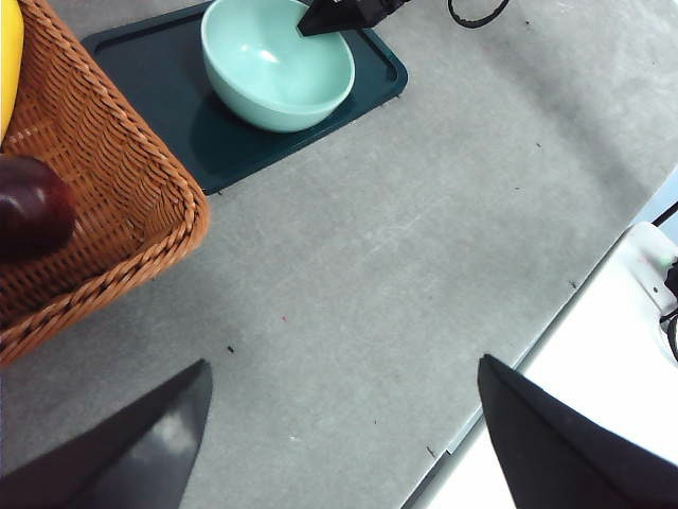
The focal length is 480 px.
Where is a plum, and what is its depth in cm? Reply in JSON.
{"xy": [32, 207], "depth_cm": 25.8}
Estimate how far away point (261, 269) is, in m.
0.358
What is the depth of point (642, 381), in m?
0.430
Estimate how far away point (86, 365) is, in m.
0.295
